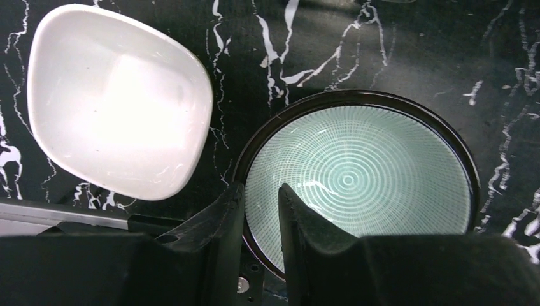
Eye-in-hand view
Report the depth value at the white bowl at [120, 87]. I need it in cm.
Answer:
19.0 cm
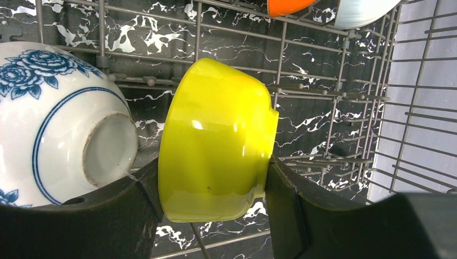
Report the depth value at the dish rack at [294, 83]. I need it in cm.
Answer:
35.2 cm
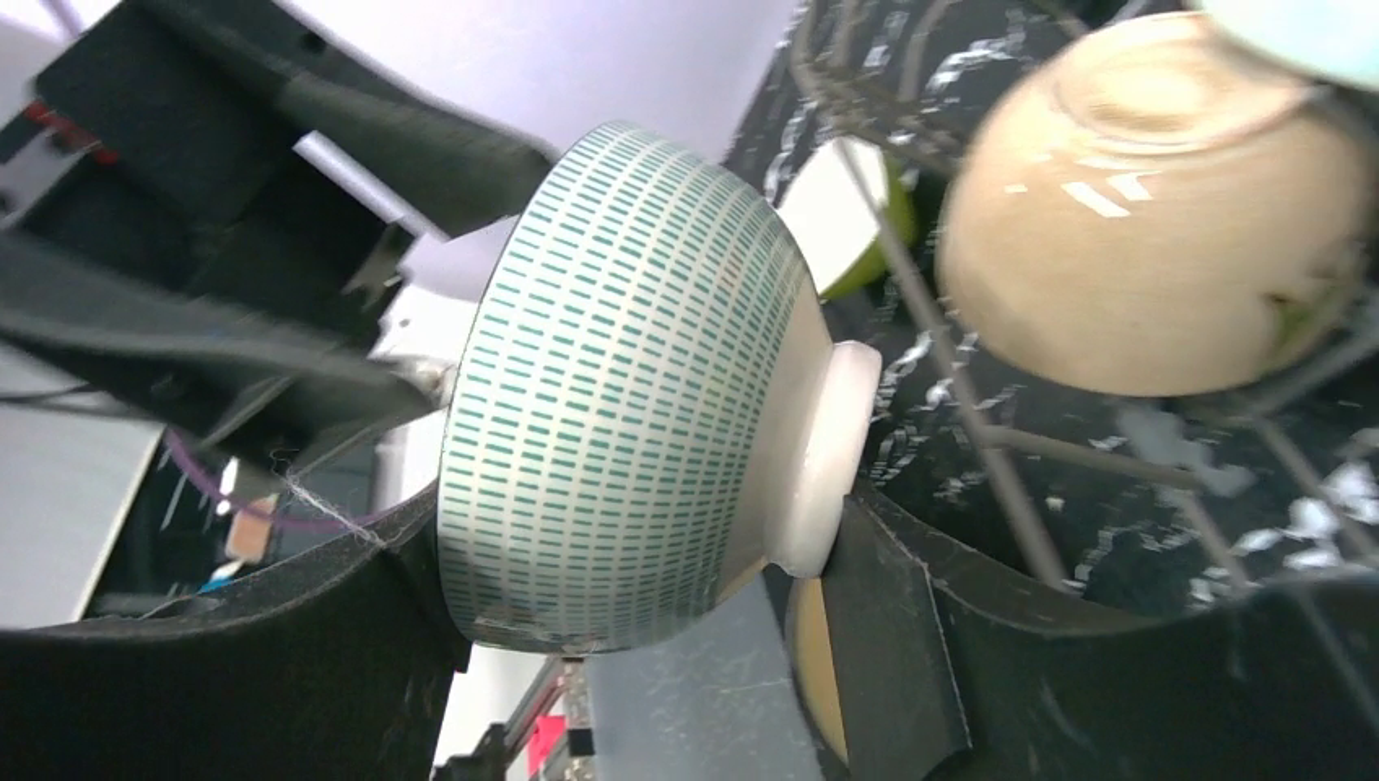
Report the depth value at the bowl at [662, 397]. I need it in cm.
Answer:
10.7 cm
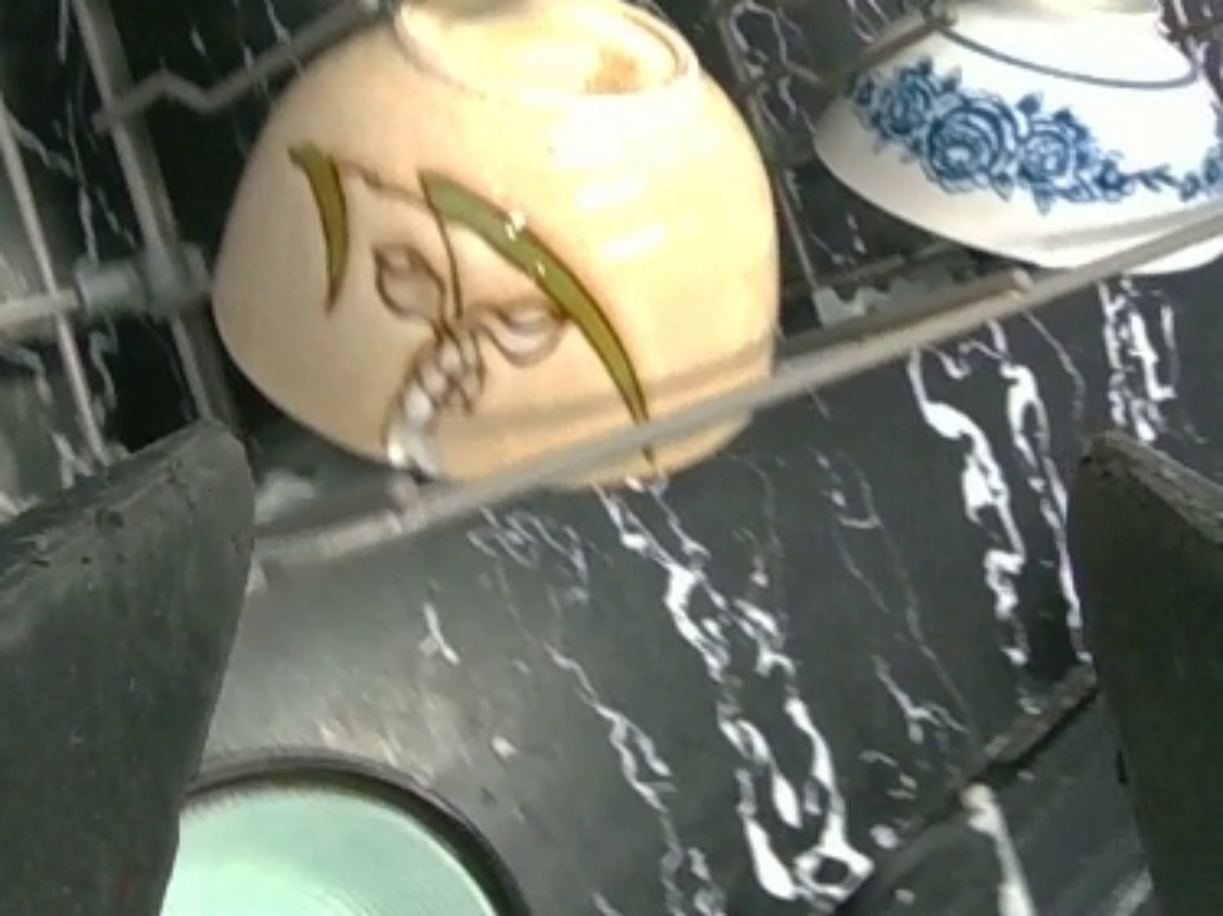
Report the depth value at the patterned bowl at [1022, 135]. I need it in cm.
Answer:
34.7 cm
